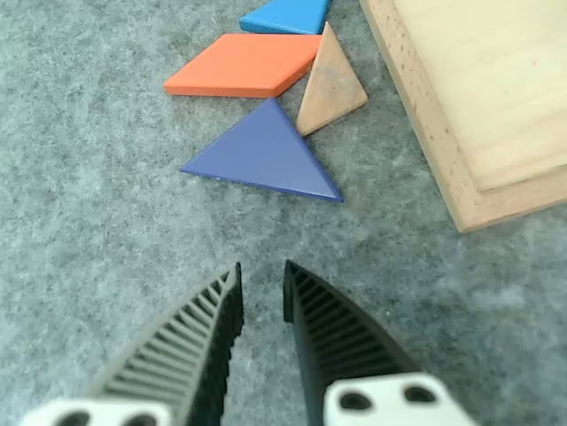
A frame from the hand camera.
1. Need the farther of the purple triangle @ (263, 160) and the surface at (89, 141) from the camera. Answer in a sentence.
The more distant is the surface at (89, 141).
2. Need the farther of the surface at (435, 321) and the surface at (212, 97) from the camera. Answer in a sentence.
The more distant is the surface at (212, 97).
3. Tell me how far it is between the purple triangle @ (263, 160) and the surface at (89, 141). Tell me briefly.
About 8.5 cm, straight-line.
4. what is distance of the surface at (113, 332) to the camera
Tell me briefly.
About 15.9 cm from the camera.
